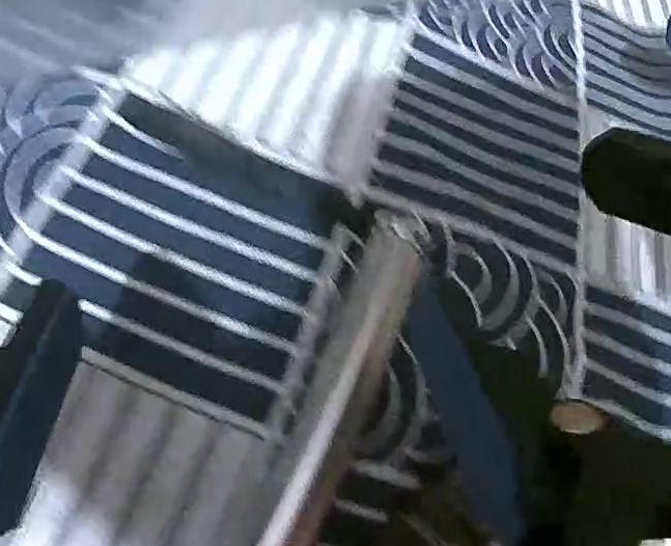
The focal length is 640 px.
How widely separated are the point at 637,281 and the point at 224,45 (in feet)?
0.500

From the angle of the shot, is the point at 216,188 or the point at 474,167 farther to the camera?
the point at 474,167

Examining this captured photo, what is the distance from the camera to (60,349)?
0.326ft

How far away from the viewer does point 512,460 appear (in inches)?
3.13

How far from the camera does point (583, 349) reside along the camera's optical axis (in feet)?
0.563

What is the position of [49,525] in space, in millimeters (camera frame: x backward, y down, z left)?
(-118, 56, 57)

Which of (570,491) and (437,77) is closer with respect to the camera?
(570,491)

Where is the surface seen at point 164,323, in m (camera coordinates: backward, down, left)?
(-0.147, 0.013, 0.040)

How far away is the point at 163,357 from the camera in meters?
0.143

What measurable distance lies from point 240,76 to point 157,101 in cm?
2.8

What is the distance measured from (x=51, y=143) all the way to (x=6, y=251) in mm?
34

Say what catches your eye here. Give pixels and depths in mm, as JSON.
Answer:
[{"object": "metal rod", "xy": [332, 412], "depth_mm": 137}, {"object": "cloth", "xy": [143, 207], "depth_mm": 159}]

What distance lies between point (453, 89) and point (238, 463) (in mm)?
139

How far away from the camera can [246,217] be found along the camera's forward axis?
165mm

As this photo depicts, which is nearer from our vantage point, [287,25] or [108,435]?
[108,435]

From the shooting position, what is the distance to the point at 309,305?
159 mm

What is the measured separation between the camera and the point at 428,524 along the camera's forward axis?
139 mm

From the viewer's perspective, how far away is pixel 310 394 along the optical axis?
143 mm
